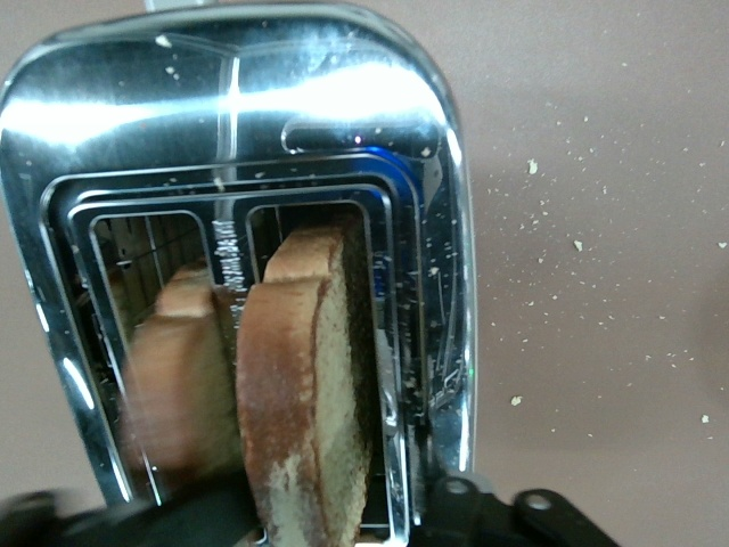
Input: depth from camera for pixel 361,206
(a) 32 centimeters
(b) 9 centimeters
(c) 20 centimeters
(d) 13 centimeters
Output: (d)
Input: camera distance: pixel 139,179 less than the bread slice @ 303,399?
(a) No
(b) Yes
Output: (a)
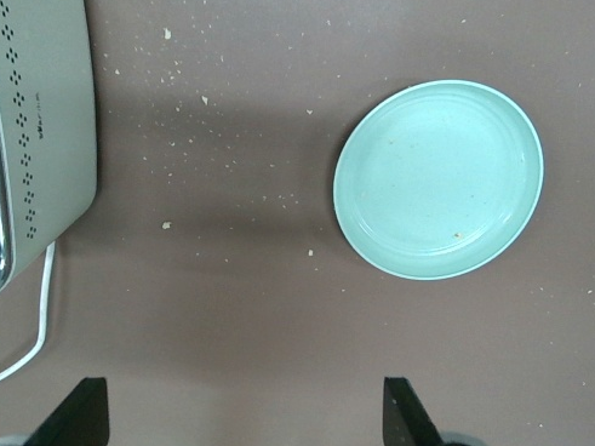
Input: depth from camera for pixel 565,213
(a) 49 centimeters
(b) 92 centimeters
Output: (a)
